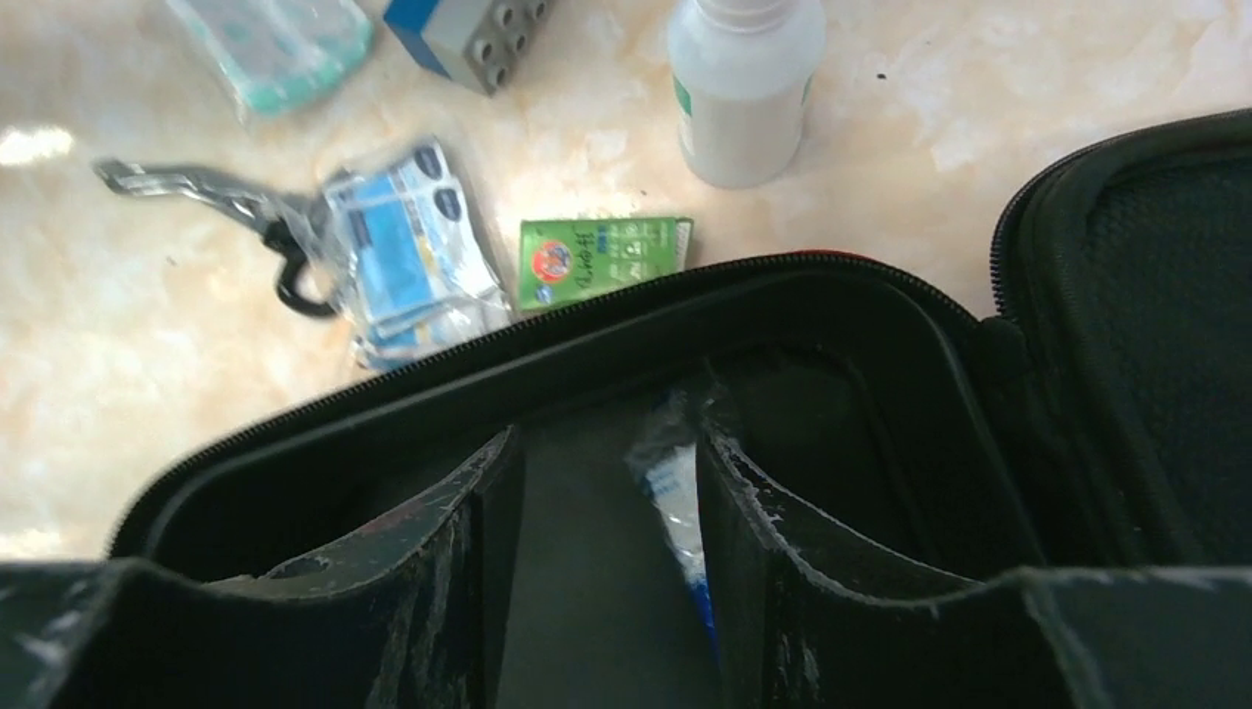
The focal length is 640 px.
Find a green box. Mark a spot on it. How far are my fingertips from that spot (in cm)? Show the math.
Where the fingertips would meet: at (609, 447), depth ≈ 14.9 cm
Green box: at (588, 257), depth ≈ 22.9 cm
Forward = object depth − fingertip depth = 22.9 − 14.9 = 8.0 cm
Right of the fingertips ≈ -1.0 cm
Down from the fingertips ≈ -5.7 cm
Distance = √(forward² + right² + down²) = √(8.0² + (-1.0)² + (-5.7)²) = 9.9 cm
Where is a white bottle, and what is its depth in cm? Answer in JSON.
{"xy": [744, 43], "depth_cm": 16.8}
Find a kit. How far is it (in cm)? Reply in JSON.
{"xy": [976, 476], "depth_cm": 15.1}
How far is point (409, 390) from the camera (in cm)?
16.2
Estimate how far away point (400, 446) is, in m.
0.205
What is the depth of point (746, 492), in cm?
10.5
